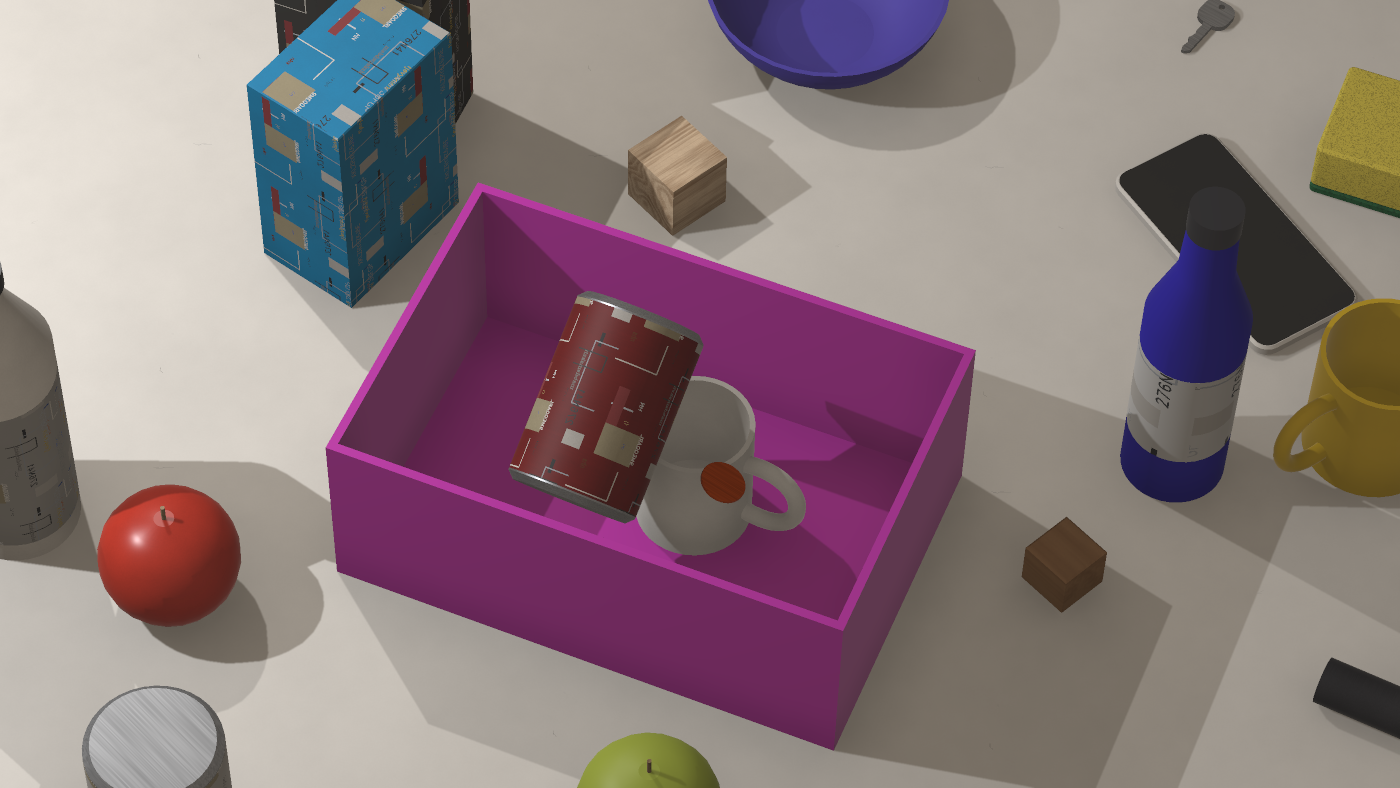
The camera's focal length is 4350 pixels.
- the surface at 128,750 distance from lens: 7.4 feet
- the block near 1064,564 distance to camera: 7.9 feet
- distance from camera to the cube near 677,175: 8.4 feet
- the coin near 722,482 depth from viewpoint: 7.8 feet
